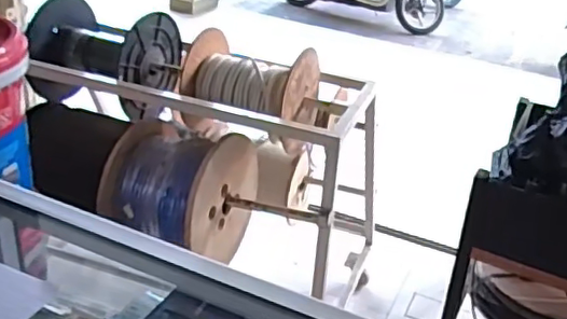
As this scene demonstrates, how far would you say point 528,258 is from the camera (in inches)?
61.95

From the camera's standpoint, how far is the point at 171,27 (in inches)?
70.64

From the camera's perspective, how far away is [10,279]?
0.61 metres

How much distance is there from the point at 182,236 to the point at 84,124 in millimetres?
535

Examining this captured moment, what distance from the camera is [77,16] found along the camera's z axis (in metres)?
1.87

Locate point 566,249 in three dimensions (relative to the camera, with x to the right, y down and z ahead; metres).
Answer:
(0.714, 0.227, 1.524)

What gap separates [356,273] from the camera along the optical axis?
234.4 cm

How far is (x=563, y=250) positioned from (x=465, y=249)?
248mm

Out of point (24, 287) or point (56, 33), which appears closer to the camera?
point (24, 287)

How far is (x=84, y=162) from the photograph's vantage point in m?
1.78

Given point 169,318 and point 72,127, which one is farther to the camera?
point 72,127

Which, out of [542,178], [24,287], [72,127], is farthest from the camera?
[72,127]

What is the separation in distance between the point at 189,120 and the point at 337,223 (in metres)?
0.92

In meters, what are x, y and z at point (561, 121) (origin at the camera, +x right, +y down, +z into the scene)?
(0.742, -0.102, 1.610)

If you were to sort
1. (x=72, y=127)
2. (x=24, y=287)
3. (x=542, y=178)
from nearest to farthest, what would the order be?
(x=24, y=287) < (x=542, y=178) < (x=72, y=127)

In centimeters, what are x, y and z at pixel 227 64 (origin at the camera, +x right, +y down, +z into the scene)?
(-13.7, -24.4, 160.6)

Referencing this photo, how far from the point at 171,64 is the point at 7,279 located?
1.28m

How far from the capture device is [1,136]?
1160 millimetres

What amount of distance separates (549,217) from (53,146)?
1.32m

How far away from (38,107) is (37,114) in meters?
0.04

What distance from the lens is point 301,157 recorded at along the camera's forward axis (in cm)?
215.5

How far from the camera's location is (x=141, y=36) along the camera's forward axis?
66.43 inches
